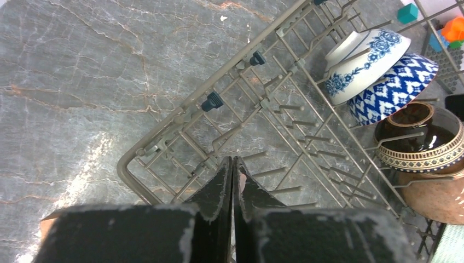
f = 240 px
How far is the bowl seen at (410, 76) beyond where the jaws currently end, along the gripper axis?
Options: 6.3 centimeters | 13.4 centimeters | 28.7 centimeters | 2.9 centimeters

13.4 centimeters

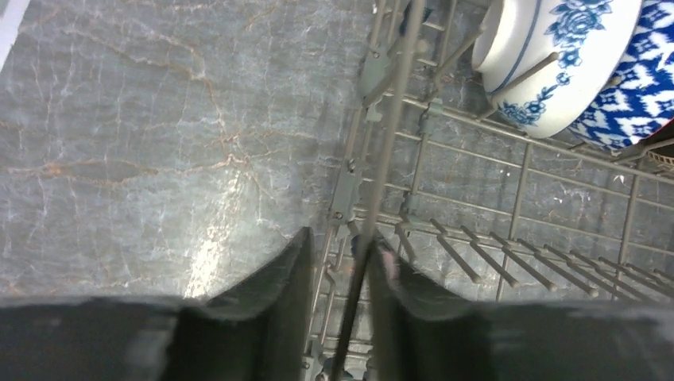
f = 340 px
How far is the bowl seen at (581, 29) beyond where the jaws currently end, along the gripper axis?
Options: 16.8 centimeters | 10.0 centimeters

10.0 centimeters

